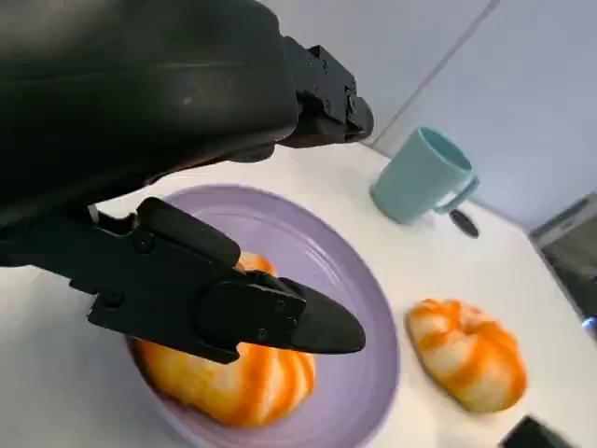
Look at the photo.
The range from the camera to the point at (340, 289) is 0.31 meters.
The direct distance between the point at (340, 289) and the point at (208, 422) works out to 0.15 meters.
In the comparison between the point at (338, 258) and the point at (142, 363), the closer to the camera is the point at (142, 363).
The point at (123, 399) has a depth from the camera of 0.18 meters.
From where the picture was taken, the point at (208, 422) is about 0.18 meters away.
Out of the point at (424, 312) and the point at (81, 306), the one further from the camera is the point at (424, 312).
